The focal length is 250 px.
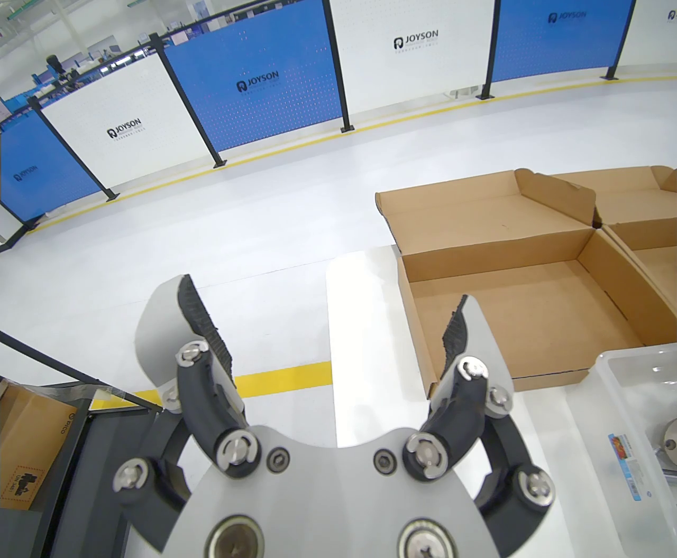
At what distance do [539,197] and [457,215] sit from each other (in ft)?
0.551

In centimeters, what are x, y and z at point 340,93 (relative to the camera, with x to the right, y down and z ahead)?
(12.1, -174.8, 225.3)

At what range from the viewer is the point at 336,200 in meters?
1.774

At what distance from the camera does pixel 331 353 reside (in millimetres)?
399

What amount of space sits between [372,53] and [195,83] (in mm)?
1544

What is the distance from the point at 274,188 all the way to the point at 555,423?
7.059ft

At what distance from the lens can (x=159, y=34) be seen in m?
1.839

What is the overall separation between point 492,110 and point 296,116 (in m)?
1.797

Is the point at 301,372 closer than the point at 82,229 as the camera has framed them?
Yes

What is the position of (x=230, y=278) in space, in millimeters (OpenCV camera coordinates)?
(-580, -38, 1508)

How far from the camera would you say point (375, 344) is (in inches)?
15.72

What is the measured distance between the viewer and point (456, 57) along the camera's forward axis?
6.862 ft

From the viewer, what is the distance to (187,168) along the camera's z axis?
8.917 feet

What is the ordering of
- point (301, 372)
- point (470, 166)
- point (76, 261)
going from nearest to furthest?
point (301, 372), point (470, 166), point (76, 261)

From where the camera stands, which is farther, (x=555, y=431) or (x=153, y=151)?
(x=153, y=151)

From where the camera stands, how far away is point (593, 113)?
1.836 m

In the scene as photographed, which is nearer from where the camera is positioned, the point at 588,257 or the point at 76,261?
the point at 588,257

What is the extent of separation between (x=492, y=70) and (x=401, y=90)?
857 mm

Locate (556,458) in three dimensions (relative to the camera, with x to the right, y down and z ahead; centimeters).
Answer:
(25.7, 19.6, 26.1)

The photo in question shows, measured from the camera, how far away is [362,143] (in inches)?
88.49

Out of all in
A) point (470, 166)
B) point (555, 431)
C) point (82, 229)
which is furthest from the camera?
point (82, 229)

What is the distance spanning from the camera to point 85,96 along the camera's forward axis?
2.064 meters

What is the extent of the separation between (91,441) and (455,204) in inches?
49.21
